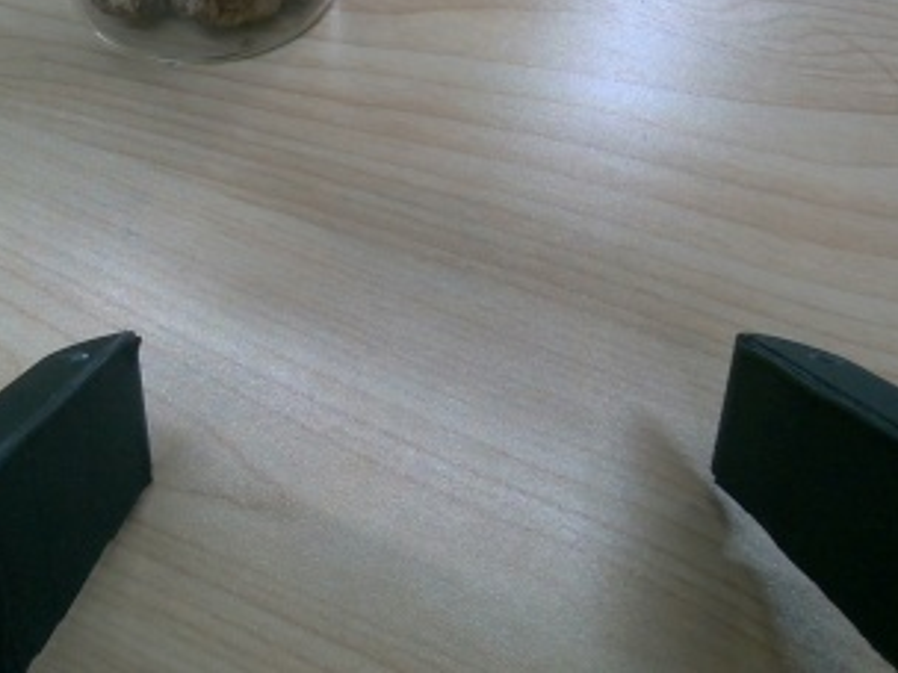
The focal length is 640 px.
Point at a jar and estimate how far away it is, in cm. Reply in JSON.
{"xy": [175, 13], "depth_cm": 13.2}
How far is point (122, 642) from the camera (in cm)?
8.6
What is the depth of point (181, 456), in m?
0.099
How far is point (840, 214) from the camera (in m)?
0.128
